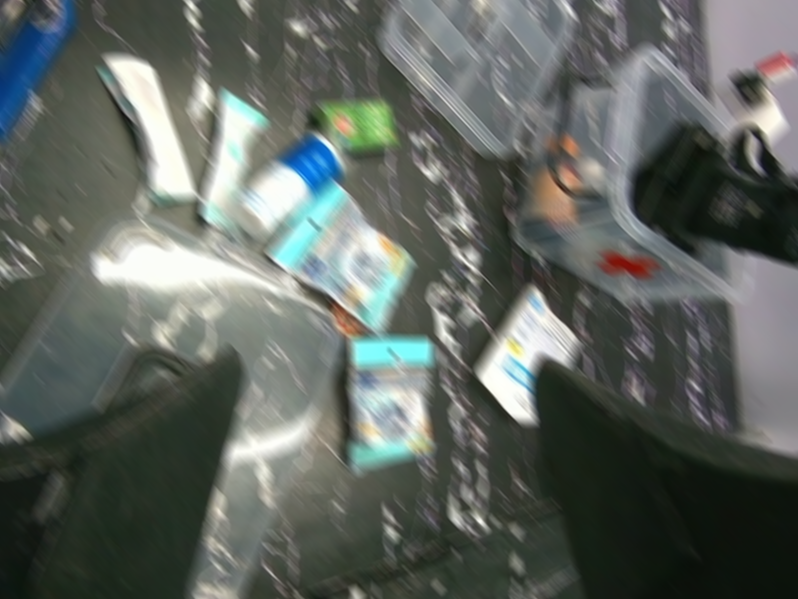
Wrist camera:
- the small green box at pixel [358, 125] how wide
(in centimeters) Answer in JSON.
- {"estimate_cm": 3.4}
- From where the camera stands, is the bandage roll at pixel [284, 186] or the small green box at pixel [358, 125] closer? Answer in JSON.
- {"estimate": "bandage roll"}
